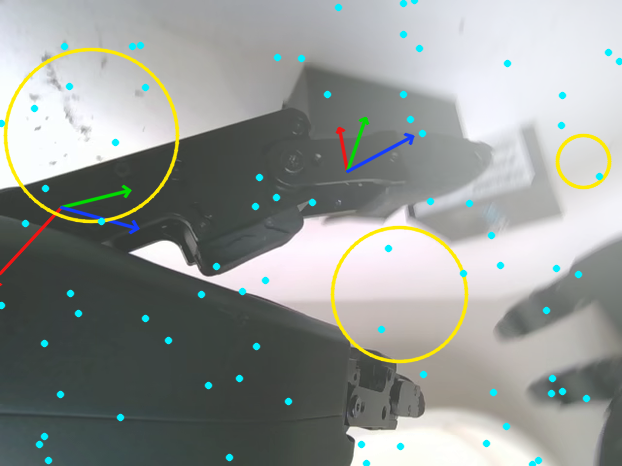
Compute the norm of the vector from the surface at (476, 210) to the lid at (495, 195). About 23 mm.
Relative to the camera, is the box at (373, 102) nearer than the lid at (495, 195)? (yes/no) Yes.
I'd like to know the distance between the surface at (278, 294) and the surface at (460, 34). About 585 mm.
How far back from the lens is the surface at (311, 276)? About 581 mm.
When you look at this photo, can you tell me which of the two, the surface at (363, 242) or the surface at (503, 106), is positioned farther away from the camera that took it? The surface at (363, 242).
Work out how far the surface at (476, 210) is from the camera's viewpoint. About 262 mm.
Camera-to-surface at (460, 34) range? About 168 mm.
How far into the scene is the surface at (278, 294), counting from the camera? About 700 mm.
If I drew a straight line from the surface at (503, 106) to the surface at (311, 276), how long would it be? About 405 mm.
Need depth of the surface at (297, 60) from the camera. About 175 mm.
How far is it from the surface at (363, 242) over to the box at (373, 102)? About 265 mm.
